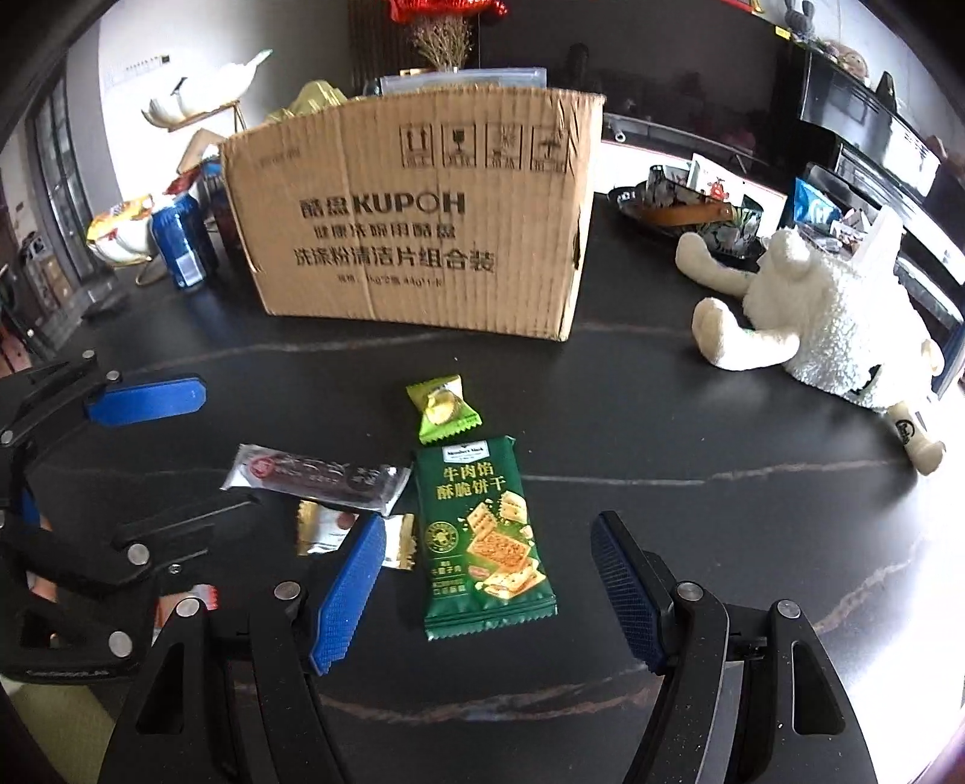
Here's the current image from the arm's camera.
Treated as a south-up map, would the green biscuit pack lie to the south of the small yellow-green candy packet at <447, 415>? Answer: no
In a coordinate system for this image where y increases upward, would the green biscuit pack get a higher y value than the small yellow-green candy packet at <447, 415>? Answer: no
